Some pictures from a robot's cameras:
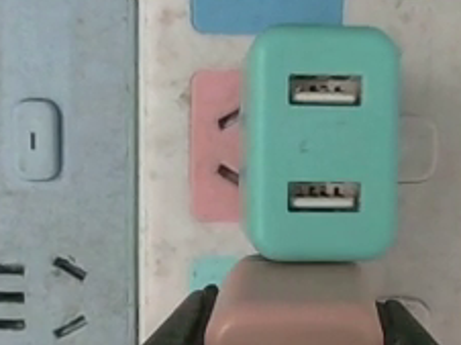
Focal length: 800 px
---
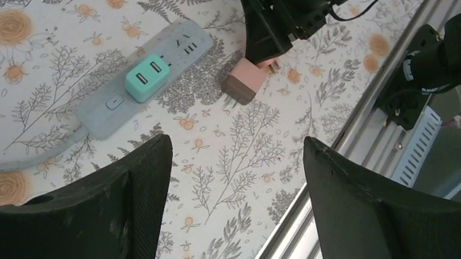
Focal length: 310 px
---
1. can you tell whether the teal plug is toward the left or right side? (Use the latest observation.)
left
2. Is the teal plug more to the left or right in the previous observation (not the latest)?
right
